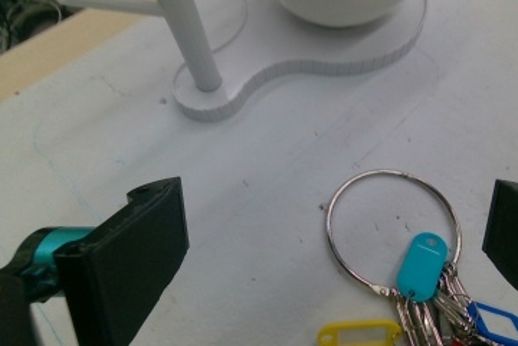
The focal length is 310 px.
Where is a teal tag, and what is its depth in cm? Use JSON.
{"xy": [428, 253], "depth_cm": 19.7}
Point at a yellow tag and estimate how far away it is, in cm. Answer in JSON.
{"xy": [376, 332], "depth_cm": 18.2}
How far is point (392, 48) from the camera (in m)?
0.262
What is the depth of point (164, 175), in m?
0.227
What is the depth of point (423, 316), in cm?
18.0
